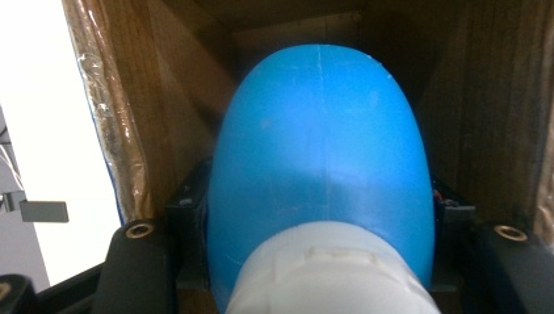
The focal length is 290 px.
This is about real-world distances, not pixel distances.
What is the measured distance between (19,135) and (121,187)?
27.7cm

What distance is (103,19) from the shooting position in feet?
0.201

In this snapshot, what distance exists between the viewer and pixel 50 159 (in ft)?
0.853

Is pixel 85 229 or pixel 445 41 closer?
pixel 445 41

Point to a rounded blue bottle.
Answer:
[320,150]

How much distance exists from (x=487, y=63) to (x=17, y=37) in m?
0.327

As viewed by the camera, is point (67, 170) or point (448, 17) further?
point (67, 170)

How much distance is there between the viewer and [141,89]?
0.241ft

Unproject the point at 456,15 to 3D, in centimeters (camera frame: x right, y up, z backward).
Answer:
(5.4, 4.2, -8.4)

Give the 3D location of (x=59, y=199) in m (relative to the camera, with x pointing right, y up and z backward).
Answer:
(-0.206, -0.040, -0.268)

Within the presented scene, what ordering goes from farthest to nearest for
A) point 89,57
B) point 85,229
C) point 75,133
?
1. point 85,229
2. point 75,133
3. point 89,57

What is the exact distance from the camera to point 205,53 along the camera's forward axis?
0.130 m

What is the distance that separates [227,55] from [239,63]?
0.032m

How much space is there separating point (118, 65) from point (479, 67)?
0.091m

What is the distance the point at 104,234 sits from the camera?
27.2cm

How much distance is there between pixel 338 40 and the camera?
207mm

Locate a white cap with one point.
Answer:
(327,277)

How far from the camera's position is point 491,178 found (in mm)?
73

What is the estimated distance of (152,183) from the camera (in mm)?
67
